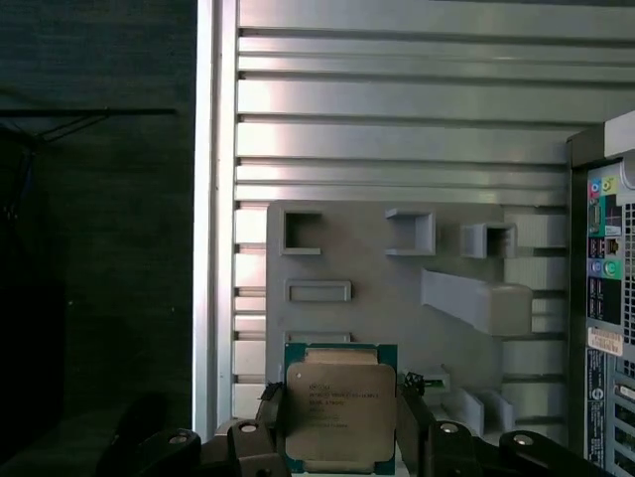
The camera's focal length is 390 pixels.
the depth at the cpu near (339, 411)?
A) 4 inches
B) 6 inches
B
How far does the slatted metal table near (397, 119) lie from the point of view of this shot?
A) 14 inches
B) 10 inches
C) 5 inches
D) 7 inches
A
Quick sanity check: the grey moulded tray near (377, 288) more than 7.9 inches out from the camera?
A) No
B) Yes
B
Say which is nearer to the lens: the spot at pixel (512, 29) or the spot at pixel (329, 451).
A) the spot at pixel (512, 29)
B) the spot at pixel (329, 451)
B
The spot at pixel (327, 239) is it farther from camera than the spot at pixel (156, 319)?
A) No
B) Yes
A
